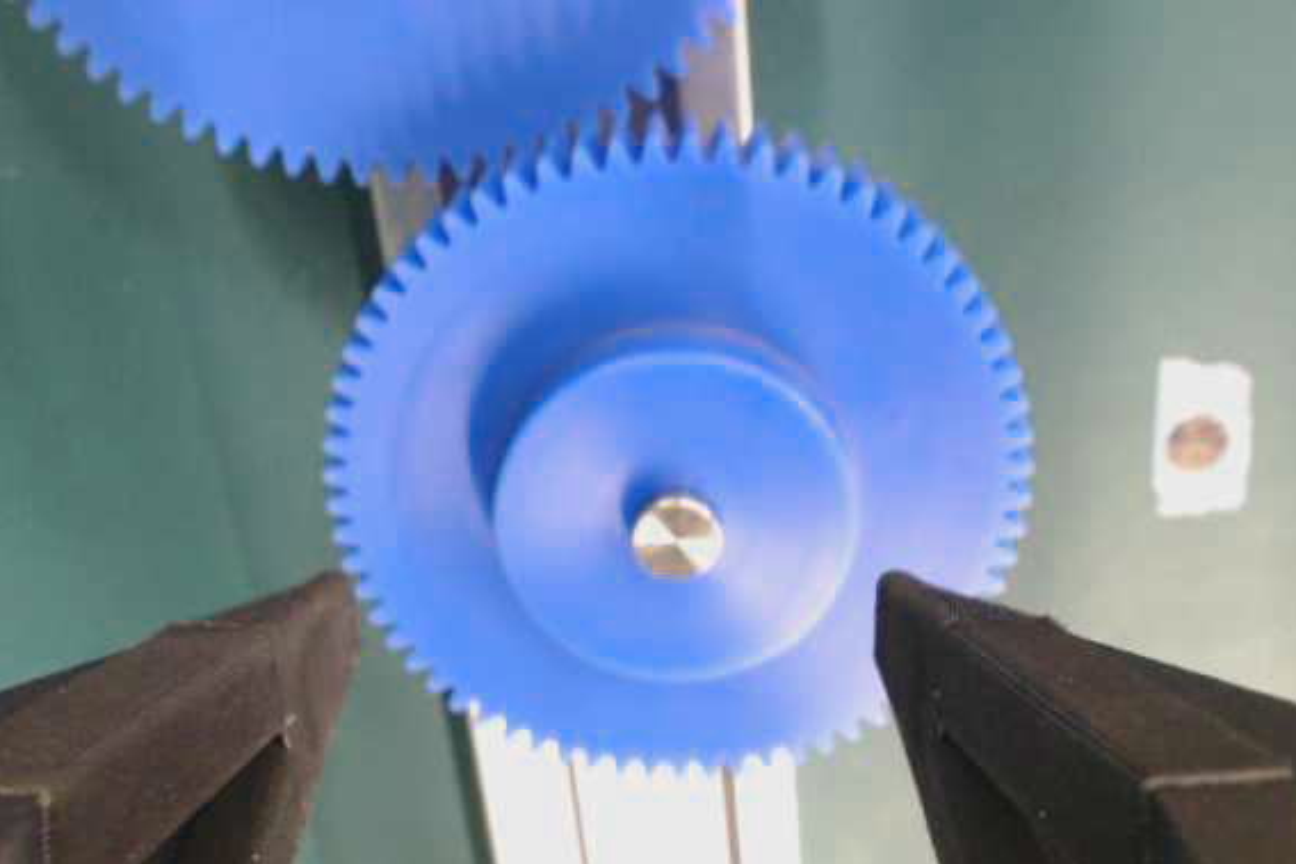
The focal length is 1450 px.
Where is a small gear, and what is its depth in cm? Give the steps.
Pixel: (676, 386)
Edge pixels: (327, 449), (1030, 449)
Apparent span = 1030 - 327 = 703 px
True span ~ 10.1 cm
Depth = focal length * true span / apparent span = 1450 * 10.1 / 703 = 20.8 cm
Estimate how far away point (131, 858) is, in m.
0.11
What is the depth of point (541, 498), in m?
0.20
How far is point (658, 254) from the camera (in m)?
0.20
